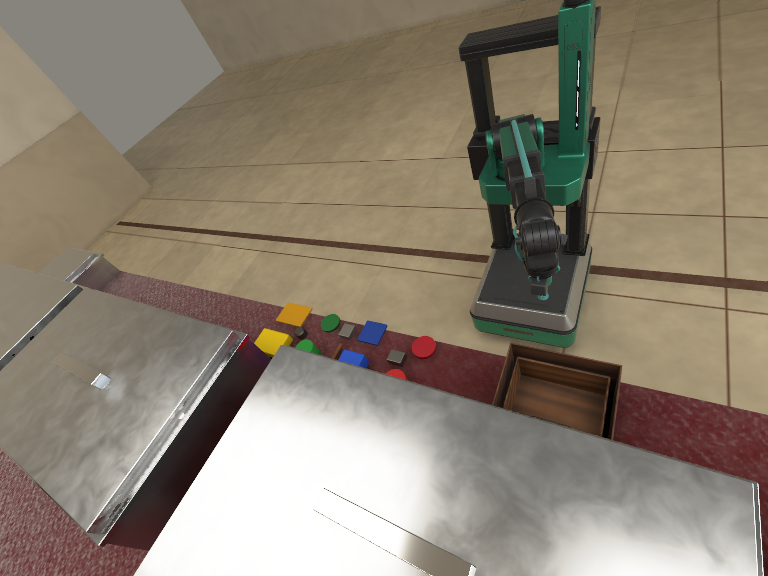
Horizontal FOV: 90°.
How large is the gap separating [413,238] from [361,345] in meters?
1.53

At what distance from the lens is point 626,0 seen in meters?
3.88

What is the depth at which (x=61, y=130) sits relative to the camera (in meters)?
4.10

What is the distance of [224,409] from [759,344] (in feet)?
6.69

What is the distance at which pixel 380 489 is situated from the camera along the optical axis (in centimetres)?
64.8

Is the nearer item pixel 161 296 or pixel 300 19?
pixel 161 296

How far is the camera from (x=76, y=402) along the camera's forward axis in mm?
1054

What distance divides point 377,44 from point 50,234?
4.82 meters

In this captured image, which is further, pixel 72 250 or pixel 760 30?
pixel 760 30

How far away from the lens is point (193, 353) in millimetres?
1021

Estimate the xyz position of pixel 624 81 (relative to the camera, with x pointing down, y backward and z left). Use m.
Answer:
(-1.622, -3.025, -1.890)

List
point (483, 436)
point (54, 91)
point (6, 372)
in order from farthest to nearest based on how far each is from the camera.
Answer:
point (54, 91) > point (6, 372) > point (483, 436)

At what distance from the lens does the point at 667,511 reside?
0.51m

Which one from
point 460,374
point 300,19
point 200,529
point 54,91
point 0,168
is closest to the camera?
point 200,529

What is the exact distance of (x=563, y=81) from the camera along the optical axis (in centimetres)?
117.8

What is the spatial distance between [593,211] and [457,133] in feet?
4.96

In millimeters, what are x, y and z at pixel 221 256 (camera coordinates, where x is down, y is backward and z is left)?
(-276, -3376, 1425)

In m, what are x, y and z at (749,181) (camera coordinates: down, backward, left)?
(-0.574, -2.076, -1.971)

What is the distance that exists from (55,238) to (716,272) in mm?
5676

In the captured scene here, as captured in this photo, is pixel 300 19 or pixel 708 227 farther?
pixel 300 19

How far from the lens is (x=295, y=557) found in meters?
0.63

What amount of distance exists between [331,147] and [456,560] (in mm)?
3983

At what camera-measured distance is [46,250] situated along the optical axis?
4129 mm
